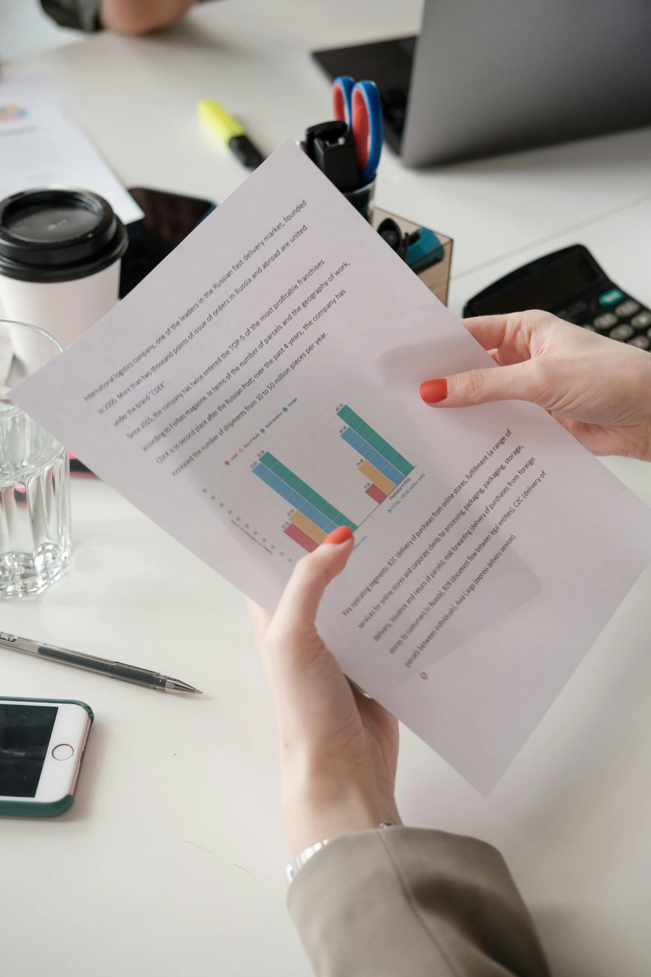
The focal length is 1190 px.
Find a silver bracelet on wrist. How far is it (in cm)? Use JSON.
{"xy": [309, 854], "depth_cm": 61.7}
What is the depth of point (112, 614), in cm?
74.8
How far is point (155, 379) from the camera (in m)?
0.624
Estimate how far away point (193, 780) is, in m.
0.673
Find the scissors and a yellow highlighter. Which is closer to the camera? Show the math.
Scissors: at (360, 120), depth ≈ 81.6 cm
Yellow highlighter: at (229, 133), depth ≈ 114.2 cm
Compare the depths: 81.6 < 114.2
Closer: scissors
